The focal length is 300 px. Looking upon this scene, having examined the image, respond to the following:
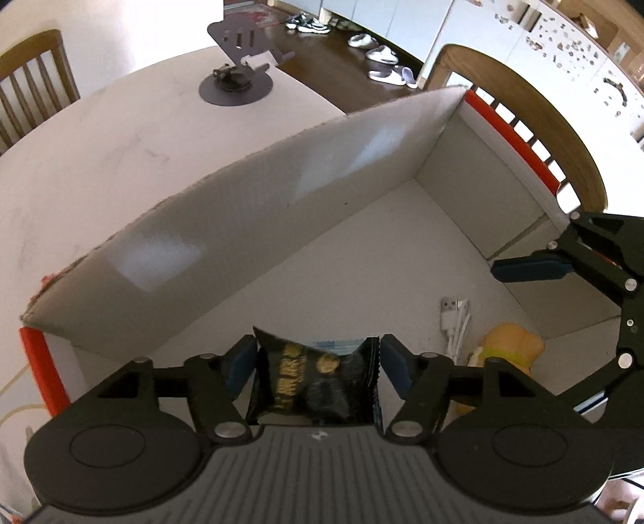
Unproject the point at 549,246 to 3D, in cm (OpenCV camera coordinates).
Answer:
(13.9, -1.3, 14.2)

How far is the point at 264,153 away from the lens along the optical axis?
0.109m

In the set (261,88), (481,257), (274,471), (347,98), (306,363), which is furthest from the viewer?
(347,98)

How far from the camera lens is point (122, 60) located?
2.169 feet

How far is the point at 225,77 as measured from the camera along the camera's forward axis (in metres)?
0.284

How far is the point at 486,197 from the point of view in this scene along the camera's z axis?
0.207 metres

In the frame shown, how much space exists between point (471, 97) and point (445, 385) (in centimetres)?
19.1

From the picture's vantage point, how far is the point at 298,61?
1.587m

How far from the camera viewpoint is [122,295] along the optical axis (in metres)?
0.108

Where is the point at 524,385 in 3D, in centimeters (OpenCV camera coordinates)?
(6.1, 3.5, 6.9)

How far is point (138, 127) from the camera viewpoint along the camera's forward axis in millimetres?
245

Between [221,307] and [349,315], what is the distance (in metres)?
0.087

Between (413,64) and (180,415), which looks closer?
(180,415)

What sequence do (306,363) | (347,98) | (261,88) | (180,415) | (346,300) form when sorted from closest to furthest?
(306,363), (180,415), (346,300), (261,88), (347,98)

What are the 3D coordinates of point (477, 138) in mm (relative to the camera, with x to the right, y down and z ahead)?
(115, -95, 183)

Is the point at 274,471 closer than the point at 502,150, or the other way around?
the point at 274,471

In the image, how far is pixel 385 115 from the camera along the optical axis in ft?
0.465

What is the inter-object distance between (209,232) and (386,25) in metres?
2.135

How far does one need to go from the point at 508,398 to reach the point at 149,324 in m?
0.164

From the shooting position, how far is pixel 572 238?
0.130 meters

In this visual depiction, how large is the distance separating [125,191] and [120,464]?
242mm

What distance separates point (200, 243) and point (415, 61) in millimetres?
2089

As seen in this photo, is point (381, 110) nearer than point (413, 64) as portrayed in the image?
Yes
